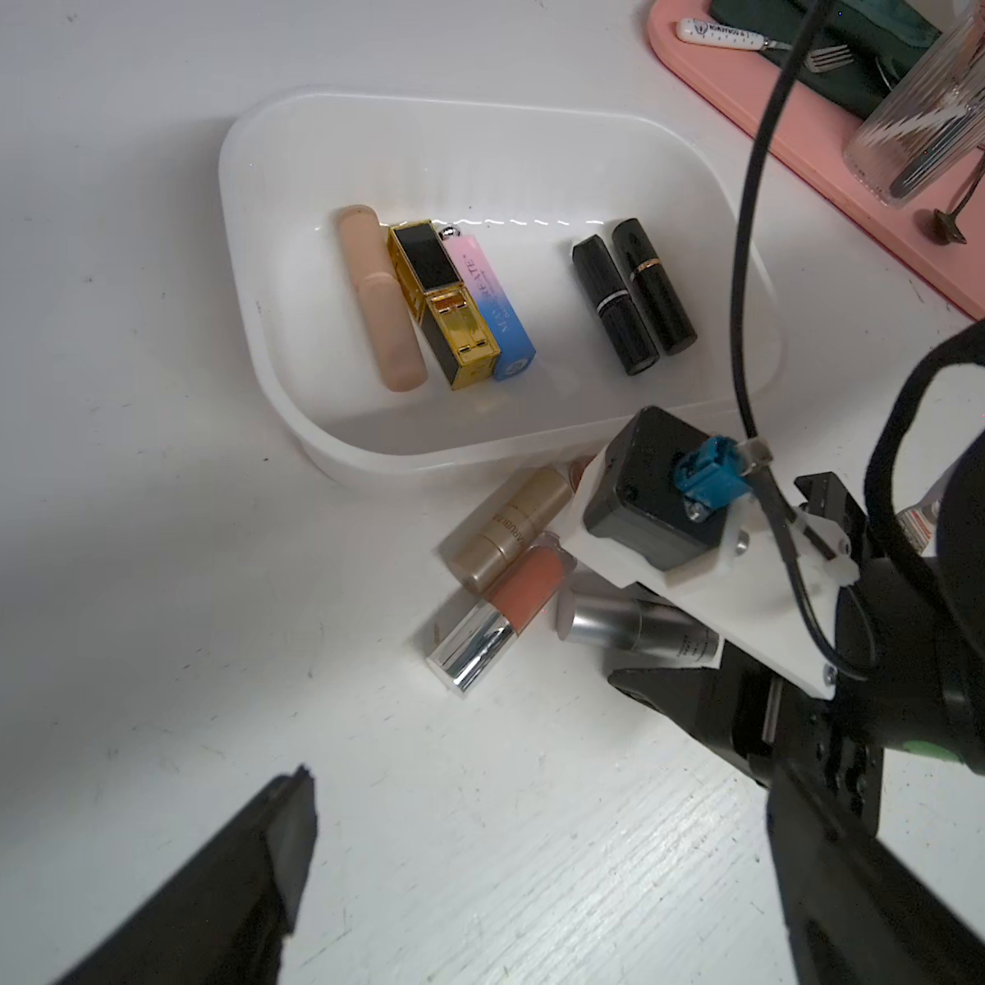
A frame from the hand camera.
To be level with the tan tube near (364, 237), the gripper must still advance 226 mm.
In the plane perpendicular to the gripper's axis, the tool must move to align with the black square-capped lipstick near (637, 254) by 56 mm to the right and 52 mm up.
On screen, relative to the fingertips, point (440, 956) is lower.
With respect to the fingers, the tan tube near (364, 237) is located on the left.
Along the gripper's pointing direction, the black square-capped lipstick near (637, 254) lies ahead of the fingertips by 285 mm.
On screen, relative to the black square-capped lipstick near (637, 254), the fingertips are lower.
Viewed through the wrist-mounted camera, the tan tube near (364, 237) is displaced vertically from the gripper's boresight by 65 mm up.
